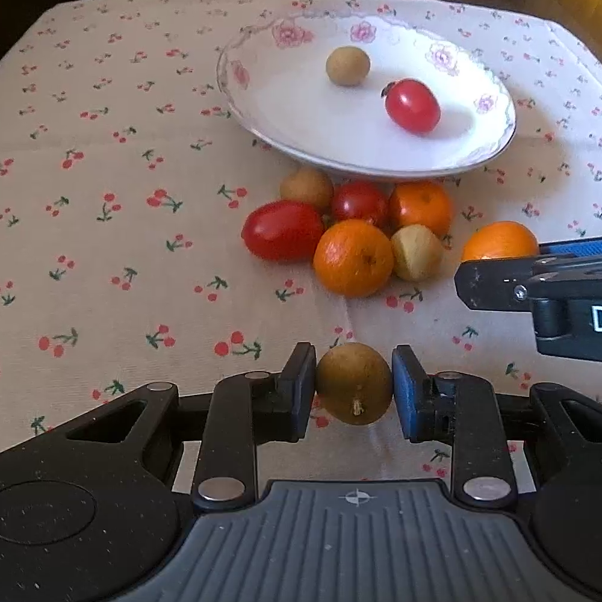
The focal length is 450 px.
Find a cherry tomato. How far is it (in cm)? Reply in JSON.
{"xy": [412, 105], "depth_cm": 25.3}
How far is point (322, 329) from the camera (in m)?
0.19
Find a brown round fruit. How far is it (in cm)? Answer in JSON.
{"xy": [354, 378], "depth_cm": 13.5}
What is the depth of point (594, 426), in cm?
7.7
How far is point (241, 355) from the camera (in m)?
0.18
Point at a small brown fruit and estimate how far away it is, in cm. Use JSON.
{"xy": [348, 65], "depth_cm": 27.5}
